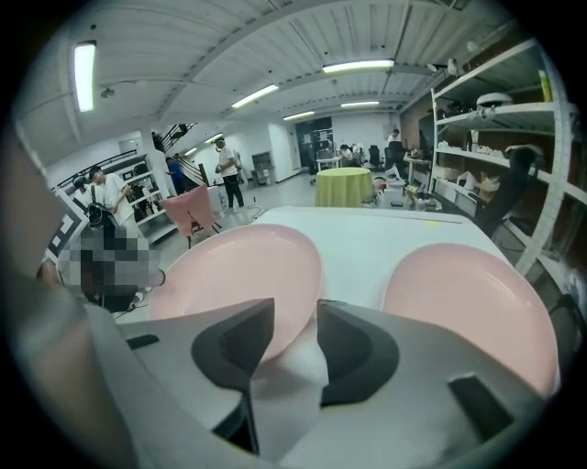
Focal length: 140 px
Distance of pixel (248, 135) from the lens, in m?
approx. 4.57 meters
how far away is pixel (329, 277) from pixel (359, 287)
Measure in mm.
approx. 41 millimeters
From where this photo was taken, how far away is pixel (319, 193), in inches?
approx. 59 inches
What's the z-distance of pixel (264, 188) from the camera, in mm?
approx. 4984 millimeters
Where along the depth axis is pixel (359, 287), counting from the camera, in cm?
approx. 16 centimeters
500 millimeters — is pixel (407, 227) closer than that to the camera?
yes
